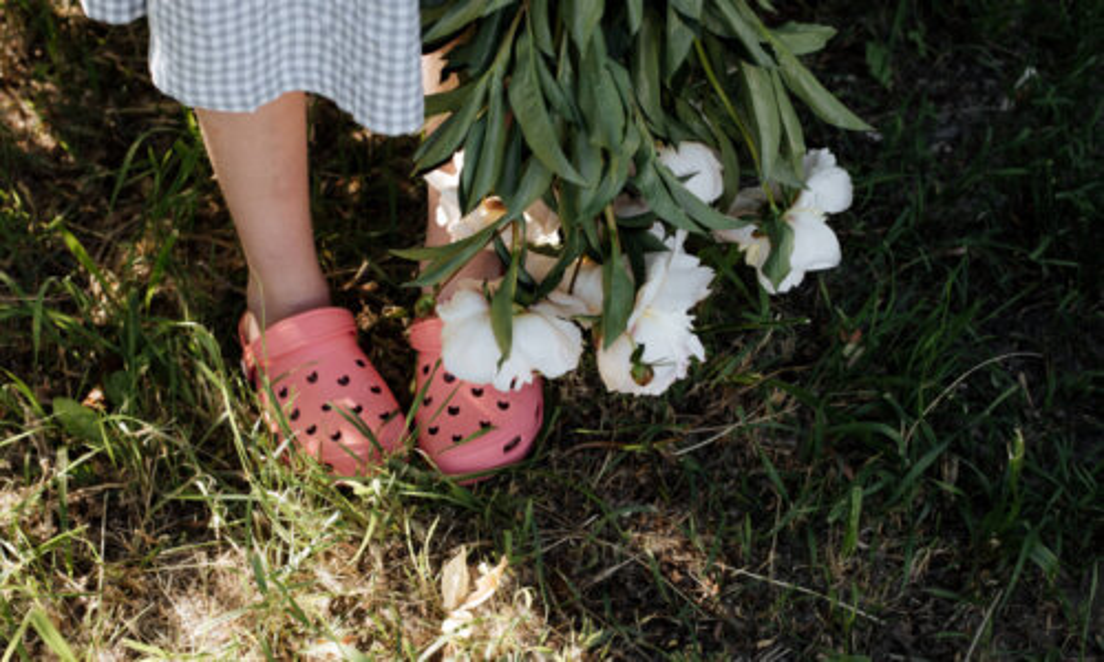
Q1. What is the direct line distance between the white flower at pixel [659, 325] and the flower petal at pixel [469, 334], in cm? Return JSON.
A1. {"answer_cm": 14.9}

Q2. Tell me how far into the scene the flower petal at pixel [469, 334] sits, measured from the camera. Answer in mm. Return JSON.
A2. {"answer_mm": 1344}

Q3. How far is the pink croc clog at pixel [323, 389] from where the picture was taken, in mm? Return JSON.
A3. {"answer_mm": 1546}

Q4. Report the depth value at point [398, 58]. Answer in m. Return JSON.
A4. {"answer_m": 1.213}

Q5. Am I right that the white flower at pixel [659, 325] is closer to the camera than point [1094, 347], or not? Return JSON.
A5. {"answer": true}

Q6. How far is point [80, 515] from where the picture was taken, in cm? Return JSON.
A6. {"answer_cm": 153.7}

